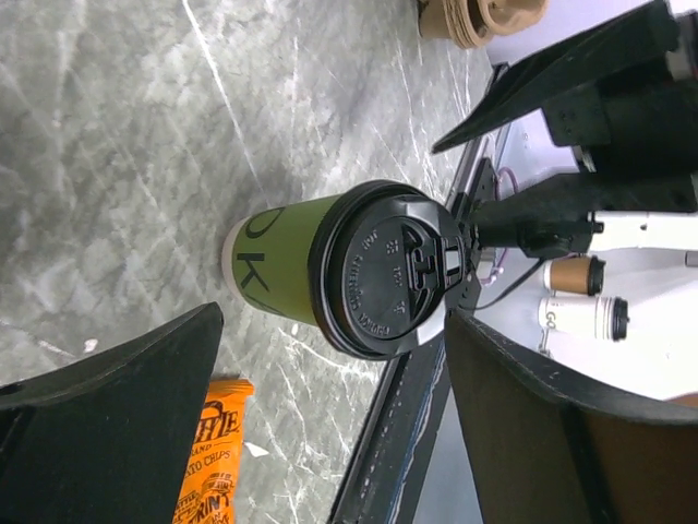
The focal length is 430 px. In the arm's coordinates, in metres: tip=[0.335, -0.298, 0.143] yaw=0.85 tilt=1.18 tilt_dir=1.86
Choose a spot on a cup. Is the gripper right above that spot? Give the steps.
Cup: at (362, 264)
Going straight down, the gripper lands at: (148, 298)
Error right in the picture ≈ 0.037 m
Error up in the picture ≈ 0.018 m
Picture right, in the arm's axes = (cos(yaw), sin(yaw)) = (cos(0.85), sin(0.85)) = (0.660, 0.751)
Picture up, in the arm's axes = (-sin(yaw), cos(yaw)) = (-0.751, 0.660)
Move = error right · picture right + error up · picture up = 0.037 · (0.660, 0.751) + 0.018 · (-0.751, 0.660) = (0.011, 0.040) m
Target = tip + move = (0.335, -0.298) + (0.011, 0.040) = (0.346, -0.258) m
Distance to move = √(0.011² + 0.040²) = 0.041 m
Lined up (within 0.02 m)? 0.041 ≥ 0.02, so no
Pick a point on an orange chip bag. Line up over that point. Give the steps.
Orange chip bag: at (204, 502)
Going straight down, the gripper lands at: (148, 298)
Error right in the picture ≈ 0.033 m
Error up in the picture ≈ -0.120 m
Picture right, in the arm's axes = (cos(yaw), sin(yaw)) = (cos(0.85), sin(0.85)) = (0.660, 0.751)
Picture up, in the arm's axes = (-sin(yaw), cos(yaw)) = (-0.751, 0.660)
Move = error right · picture right + error up · picture up = 0.033 · (0.660, 0.751) + (-0.120) · (-0.751, 0.660) = (0.112, -0.054) m
Target = tip + move = (0.335, -0.298) + (0.112, -0.054) = (0.447, -0.352) m
Distance to move = √(0.112² + (-0.054)²) = 0.124 m
Lined up already (within 0.02 m)? 0.124 ≥ 0.02, so no
